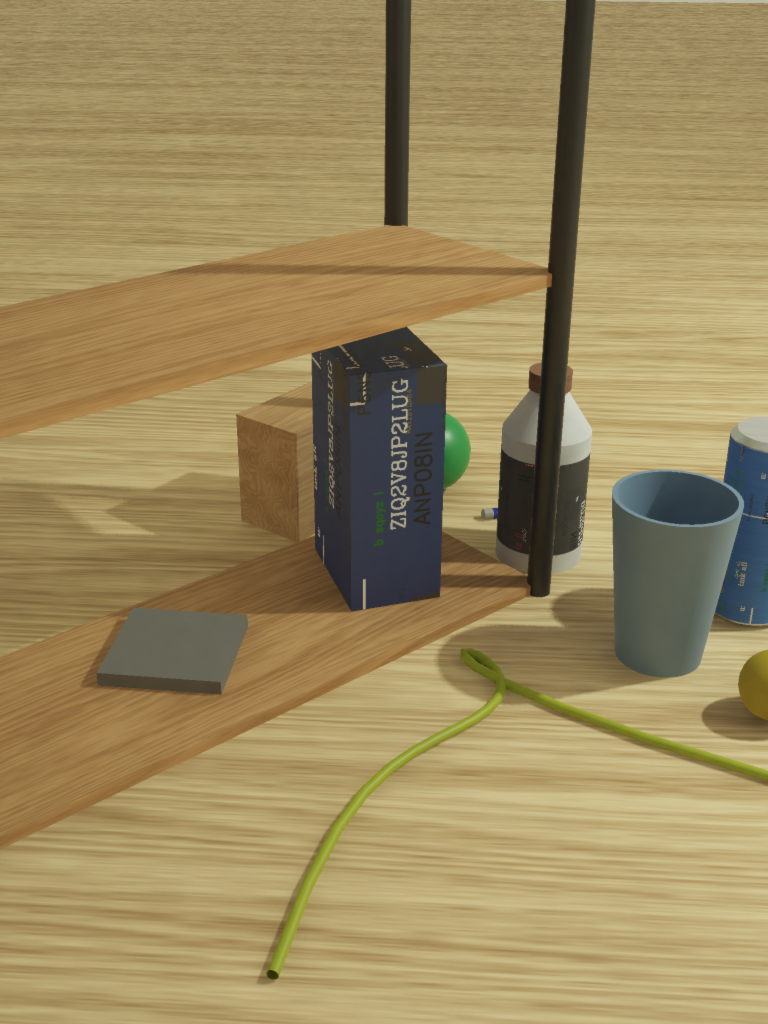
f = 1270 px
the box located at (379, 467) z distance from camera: 81 cm
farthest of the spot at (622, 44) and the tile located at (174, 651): the spot at (622, 44)
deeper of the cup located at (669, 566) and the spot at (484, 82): the spot at (484, 82)
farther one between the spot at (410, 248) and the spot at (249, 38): the spot at (249, 38)
